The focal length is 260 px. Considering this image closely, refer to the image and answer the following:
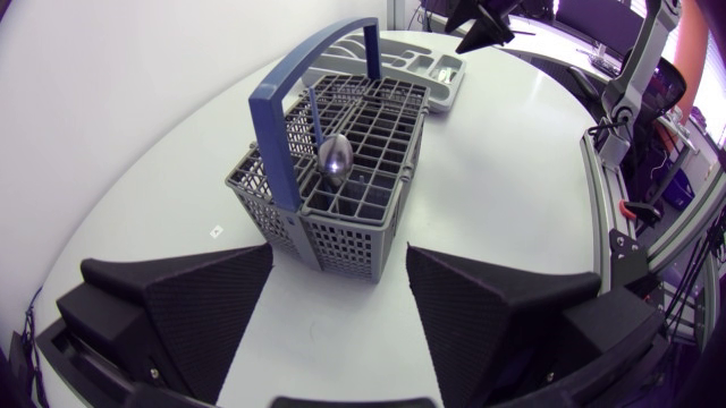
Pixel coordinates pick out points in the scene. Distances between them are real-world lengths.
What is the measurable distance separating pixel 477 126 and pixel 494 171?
4.70 inches

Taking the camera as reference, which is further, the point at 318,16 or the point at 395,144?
the point at 318,16

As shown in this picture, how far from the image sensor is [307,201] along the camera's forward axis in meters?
0.187

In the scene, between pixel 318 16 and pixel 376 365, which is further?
pixel 318 16

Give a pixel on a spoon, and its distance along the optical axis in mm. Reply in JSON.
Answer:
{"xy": [335, 155], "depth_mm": 185}

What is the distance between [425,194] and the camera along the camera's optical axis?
1.109 ft

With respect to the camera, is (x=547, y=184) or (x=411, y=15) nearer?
(x=547, y=184)

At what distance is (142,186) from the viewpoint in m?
0.391

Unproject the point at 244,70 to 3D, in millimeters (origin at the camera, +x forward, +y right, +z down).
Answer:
(669, -323, -343)

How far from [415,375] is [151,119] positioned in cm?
70.0

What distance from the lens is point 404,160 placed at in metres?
0.211

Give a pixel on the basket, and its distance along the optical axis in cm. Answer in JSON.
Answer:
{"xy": [339, 227], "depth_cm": 18.1}

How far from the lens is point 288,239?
25.0cm

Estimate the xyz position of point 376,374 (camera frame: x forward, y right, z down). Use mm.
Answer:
(196, 22, 180)

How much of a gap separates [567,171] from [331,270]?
43.7 centimetres

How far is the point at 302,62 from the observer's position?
14.4 cm

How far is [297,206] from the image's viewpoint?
18.4 cm

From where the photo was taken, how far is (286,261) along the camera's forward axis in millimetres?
285

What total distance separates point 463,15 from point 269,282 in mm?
482
